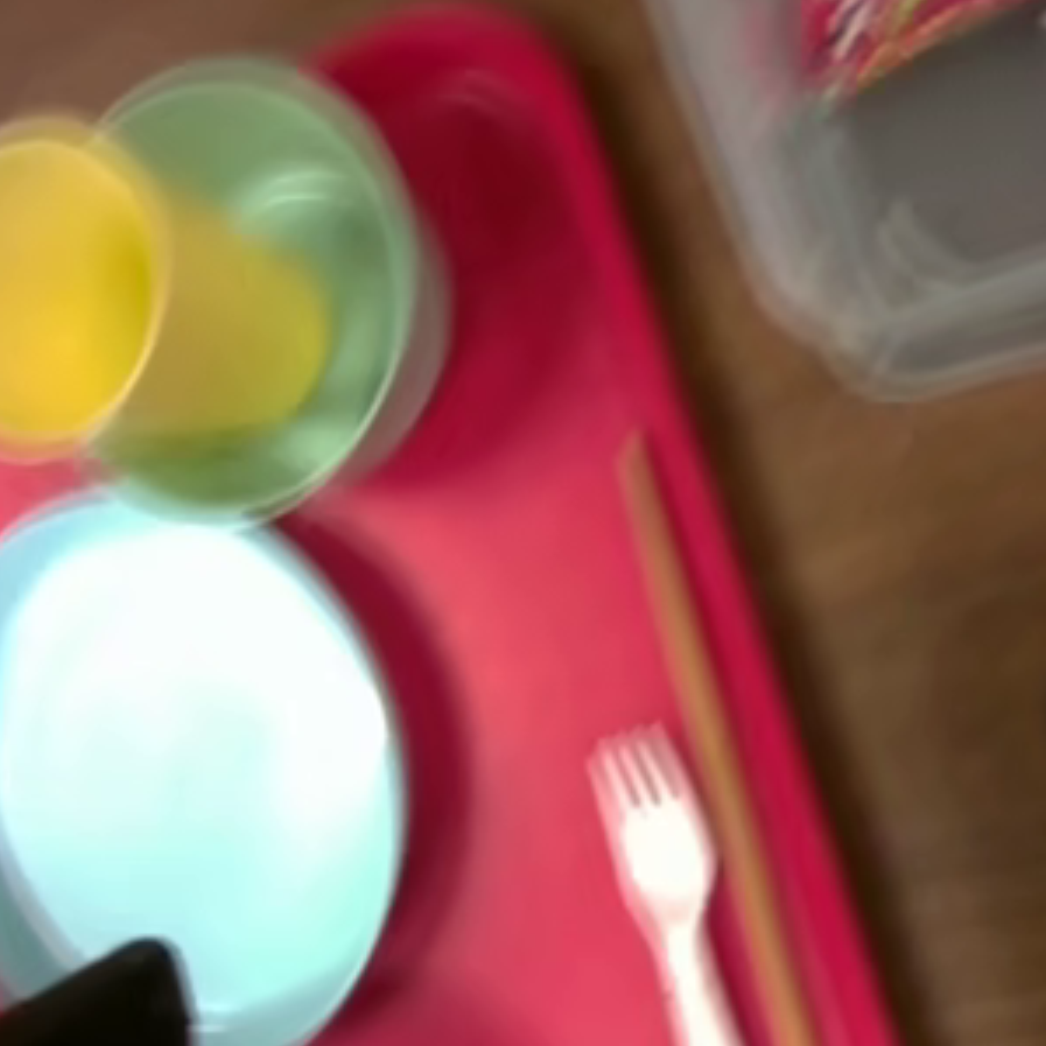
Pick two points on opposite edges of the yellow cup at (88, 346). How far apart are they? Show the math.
True span ~ 7.5 cm
Edge pixels: (14, 456), (187, 201)
Span in pixels = sqrt((187 - 14)**2 + (456 - 201)**2) = 308 px
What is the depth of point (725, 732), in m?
0.311
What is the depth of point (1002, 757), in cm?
29.7
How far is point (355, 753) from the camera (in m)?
0.344
